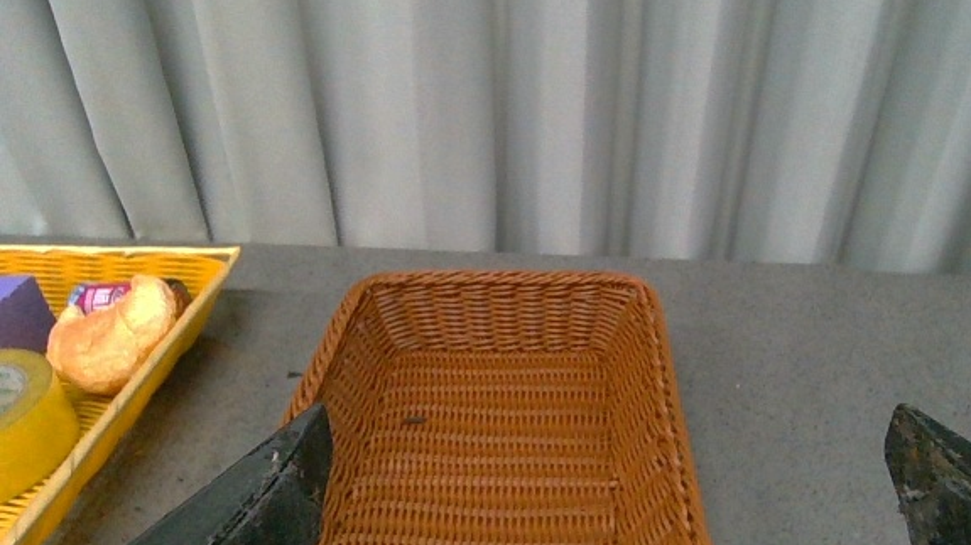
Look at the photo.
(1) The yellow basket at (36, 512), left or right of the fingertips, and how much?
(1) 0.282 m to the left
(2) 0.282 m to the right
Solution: 1
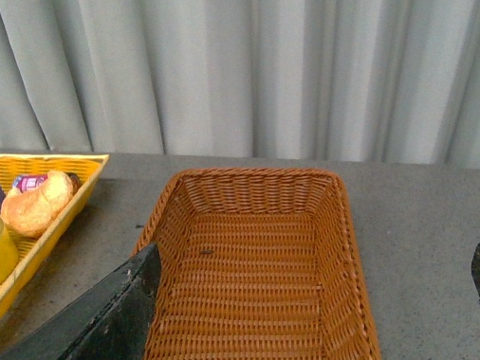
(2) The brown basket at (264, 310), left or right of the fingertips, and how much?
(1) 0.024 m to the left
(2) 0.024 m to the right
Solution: 1
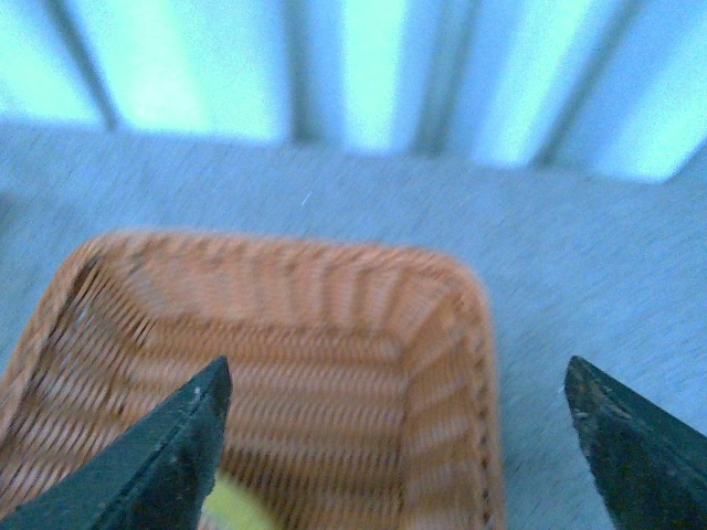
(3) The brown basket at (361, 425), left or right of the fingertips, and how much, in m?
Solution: 0.004 m to the left.
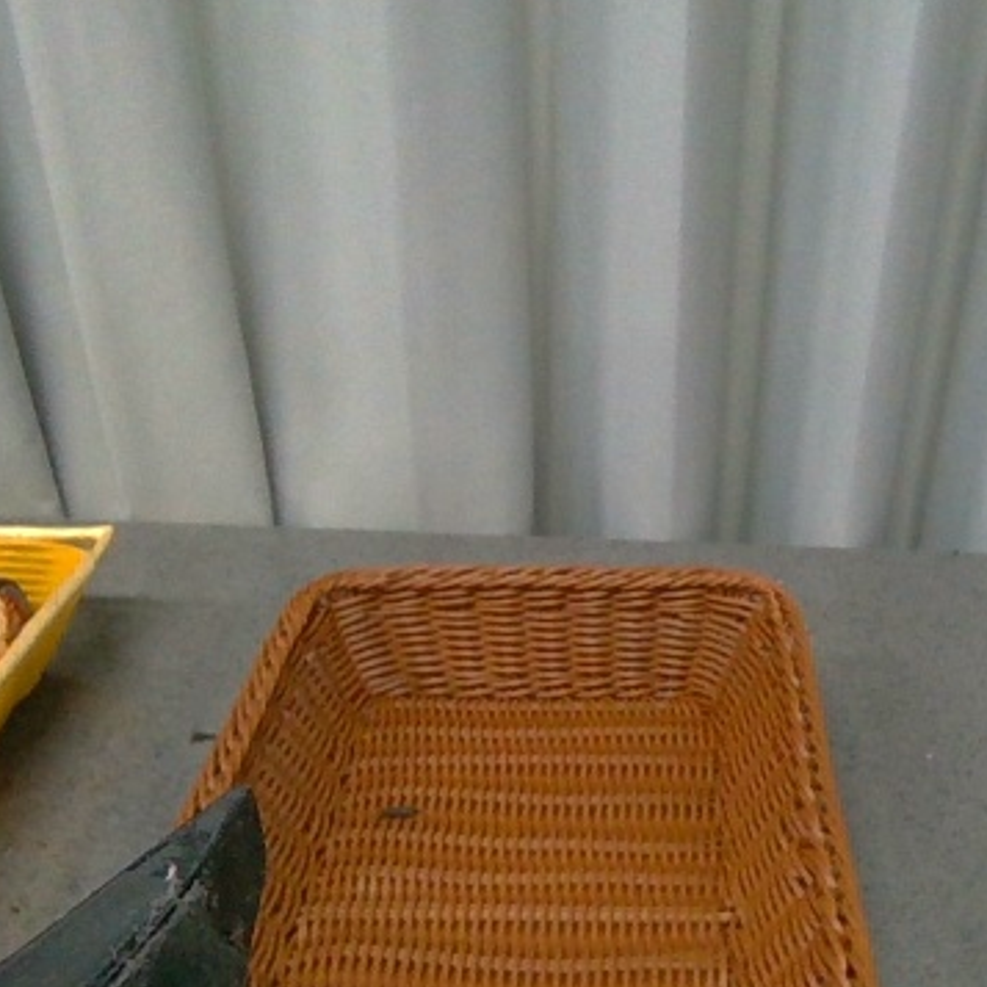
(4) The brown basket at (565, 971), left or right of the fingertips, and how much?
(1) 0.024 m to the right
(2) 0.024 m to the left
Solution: 2
